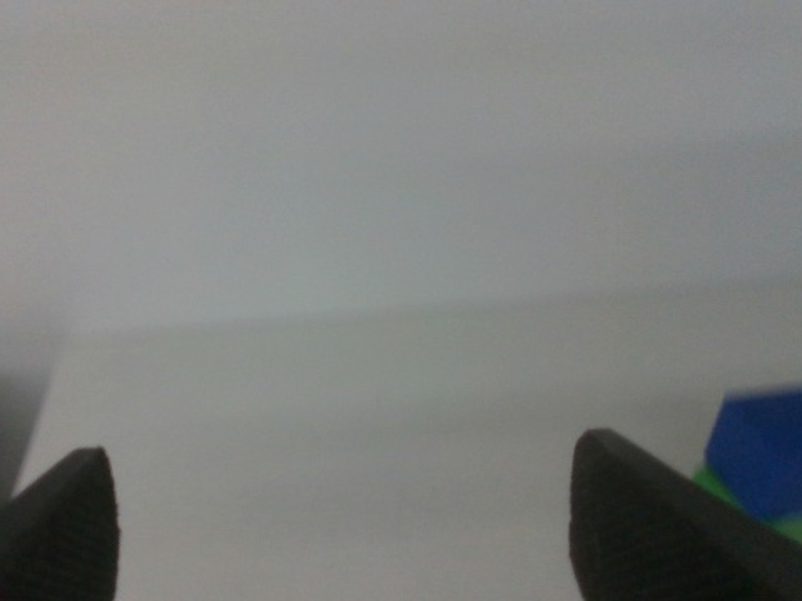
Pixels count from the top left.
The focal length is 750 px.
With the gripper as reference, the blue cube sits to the right.
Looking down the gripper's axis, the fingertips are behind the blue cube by 21.7 cm.
